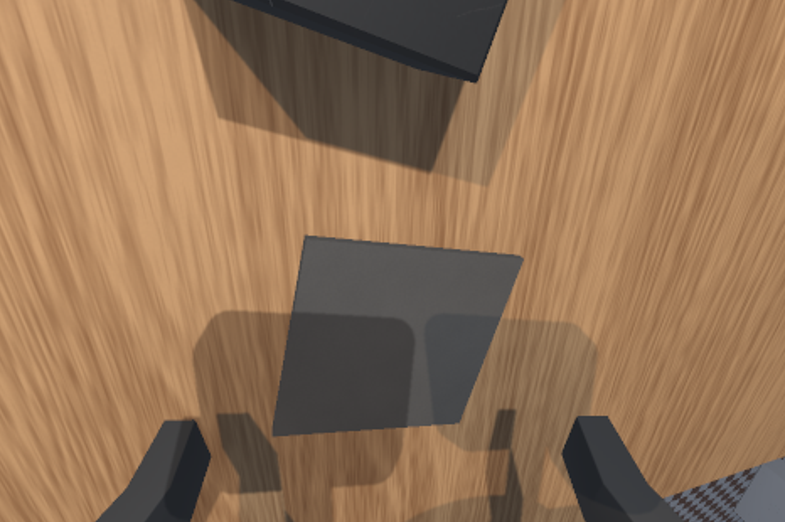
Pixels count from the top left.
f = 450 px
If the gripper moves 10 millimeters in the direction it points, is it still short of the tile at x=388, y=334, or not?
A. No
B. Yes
B
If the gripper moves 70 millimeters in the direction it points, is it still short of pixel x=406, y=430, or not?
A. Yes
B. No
B
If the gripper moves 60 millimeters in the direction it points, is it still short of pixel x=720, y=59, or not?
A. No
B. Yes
B
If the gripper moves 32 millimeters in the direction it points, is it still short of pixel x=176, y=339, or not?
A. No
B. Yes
A
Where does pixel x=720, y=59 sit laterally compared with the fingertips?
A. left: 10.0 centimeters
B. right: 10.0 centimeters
B
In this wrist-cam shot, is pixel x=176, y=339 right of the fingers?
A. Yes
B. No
B
